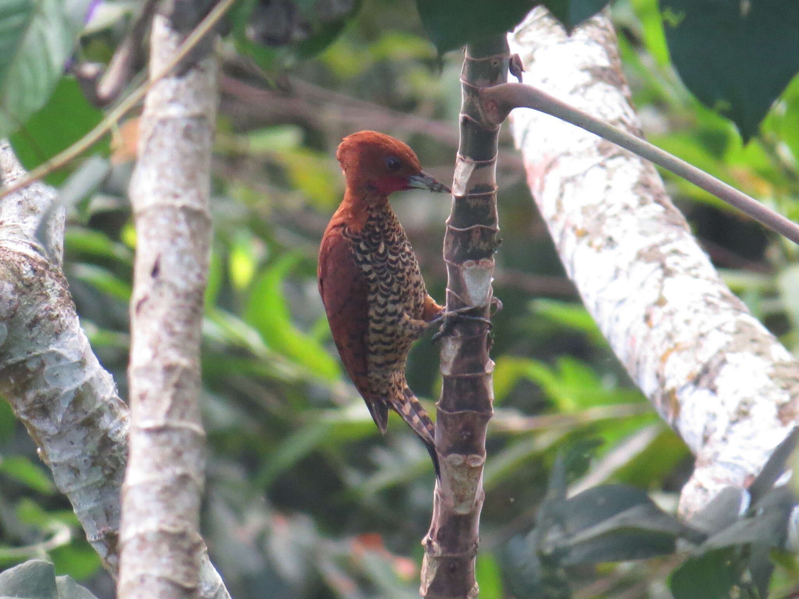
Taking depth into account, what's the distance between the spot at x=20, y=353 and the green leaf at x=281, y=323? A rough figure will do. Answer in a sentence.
Measured point to point, the spot at x=20, y=353 and the green leaf at x=281, y=323 are 45 cm apart.
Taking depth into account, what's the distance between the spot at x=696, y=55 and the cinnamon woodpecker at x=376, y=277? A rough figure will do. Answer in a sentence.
Measured point to point, the spot at x=696, y=55 and the cinnamon woodpecker at x=376, y=277 are 27 cm apart.
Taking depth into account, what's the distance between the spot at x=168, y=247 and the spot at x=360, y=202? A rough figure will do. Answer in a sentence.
Measured point to point, the spot at x=168, y=247 and the spot at x=360, y=202 are 13 cm apart.
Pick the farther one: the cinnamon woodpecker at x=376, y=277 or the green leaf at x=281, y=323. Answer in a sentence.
Between the green leaf at x=281, y=323 and the cinnamon woodpecker at x=376, y=277, the one that lies farther from the camera is the green leaf.
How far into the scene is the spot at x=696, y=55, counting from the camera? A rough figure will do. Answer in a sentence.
From where the picture was taken, the spot at x=696, y=55 is about 37 cm away.
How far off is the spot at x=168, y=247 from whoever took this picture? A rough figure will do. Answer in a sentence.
The spot at x=168, y=247 lies at roughly 50 cm from the camera.
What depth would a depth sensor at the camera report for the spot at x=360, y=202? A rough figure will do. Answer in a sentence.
The estimated depth of the spot at x=360, y=202 from the camera is 61 cm.
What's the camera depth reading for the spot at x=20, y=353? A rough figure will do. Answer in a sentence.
The spot at x=20, y=353 appears at a camera distance of 49 cm.
